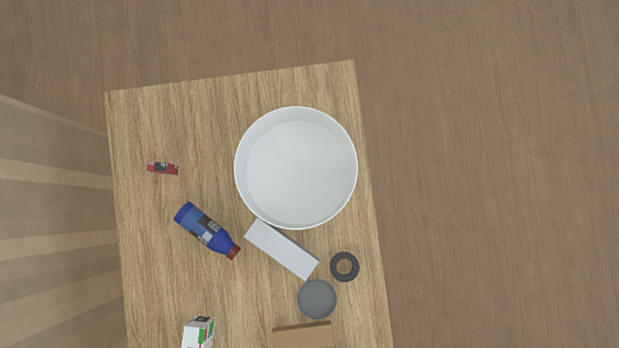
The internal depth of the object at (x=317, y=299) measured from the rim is 9 mm.
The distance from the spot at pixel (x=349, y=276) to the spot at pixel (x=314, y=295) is 78 mm.
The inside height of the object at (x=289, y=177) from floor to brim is 108 mm.
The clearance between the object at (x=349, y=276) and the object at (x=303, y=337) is 77 mm.
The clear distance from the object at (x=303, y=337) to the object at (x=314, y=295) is 6 mm.
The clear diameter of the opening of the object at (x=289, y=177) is 211 mm.
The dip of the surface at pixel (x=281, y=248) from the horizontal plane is 0 degrees.
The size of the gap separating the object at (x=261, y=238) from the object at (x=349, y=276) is 22 mm.
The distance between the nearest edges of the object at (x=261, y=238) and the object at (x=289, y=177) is 6 mm.
